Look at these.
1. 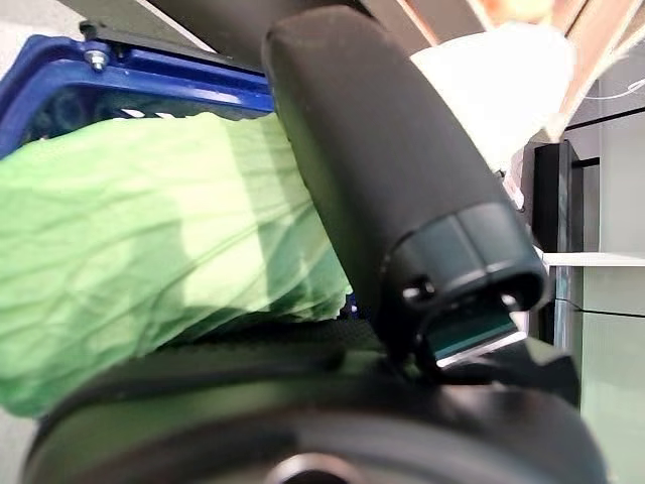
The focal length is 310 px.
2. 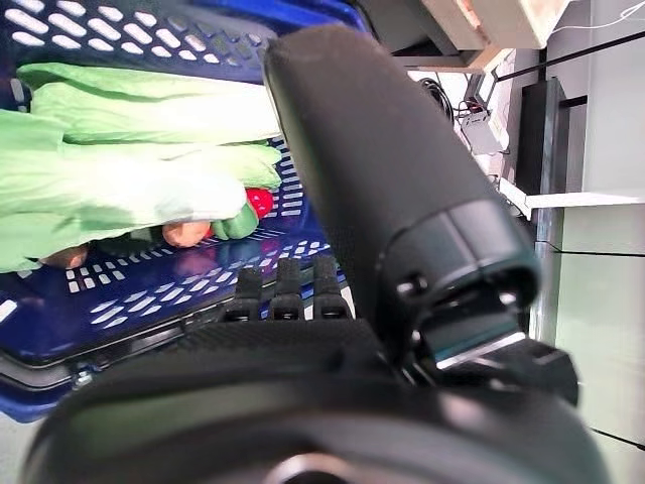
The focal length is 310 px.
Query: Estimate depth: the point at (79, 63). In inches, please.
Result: approximately 11.5 in
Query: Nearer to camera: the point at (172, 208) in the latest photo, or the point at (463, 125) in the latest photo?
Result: the point at (172, 208) in the latest photo
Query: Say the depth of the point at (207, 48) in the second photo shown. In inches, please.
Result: approximately 12.9 in
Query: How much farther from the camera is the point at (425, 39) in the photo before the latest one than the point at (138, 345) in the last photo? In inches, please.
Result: 5.1 in
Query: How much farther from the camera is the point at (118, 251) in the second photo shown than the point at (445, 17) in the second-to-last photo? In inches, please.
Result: 3.9 in
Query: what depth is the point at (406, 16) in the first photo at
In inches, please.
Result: approximately 13.2 in
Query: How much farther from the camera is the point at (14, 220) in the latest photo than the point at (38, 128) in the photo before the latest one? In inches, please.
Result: 1.4 in
